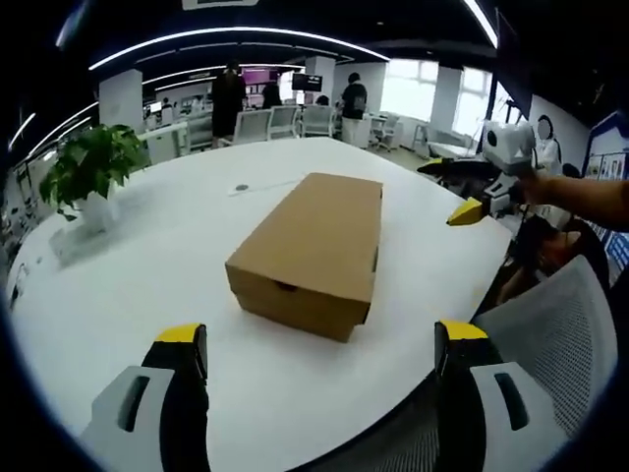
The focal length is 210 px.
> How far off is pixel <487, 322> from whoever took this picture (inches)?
8.6 inches
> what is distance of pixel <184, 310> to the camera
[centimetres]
23.9 centimetres
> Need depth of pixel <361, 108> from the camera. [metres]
3.173 metres
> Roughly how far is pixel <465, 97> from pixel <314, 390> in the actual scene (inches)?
215.0 inches
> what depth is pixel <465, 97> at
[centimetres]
309.7 centimetres
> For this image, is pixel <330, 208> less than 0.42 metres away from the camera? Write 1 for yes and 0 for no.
1
